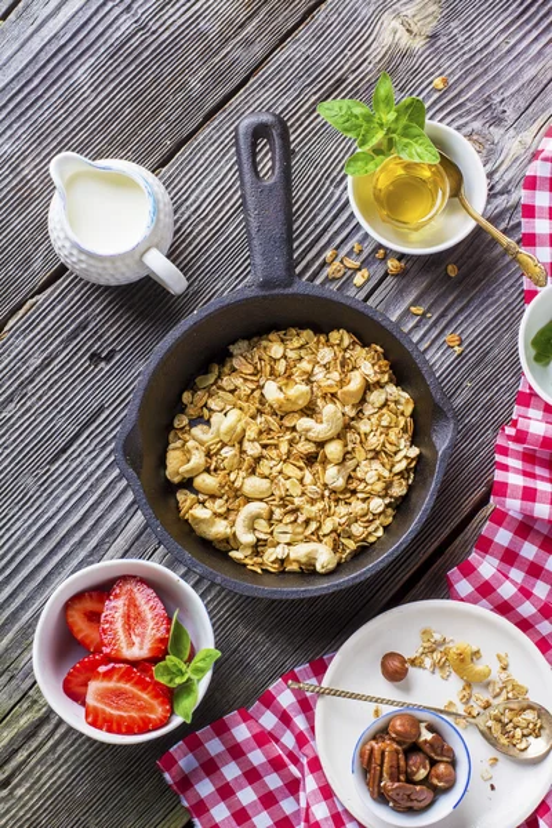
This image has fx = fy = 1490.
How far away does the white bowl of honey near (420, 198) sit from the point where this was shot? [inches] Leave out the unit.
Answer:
32.7
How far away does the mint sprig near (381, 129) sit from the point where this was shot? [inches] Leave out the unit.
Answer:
31.5
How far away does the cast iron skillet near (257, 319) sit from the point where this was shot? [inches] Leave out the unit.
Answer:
31.7
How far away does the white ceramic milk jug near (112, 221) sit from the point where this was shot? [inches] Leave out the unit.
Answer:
31.4
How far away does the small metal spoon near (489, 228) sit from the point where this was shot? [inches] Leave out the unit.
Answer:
32.0
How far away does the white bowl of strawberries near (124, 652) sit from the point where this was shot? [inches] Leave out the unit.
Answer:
31.0
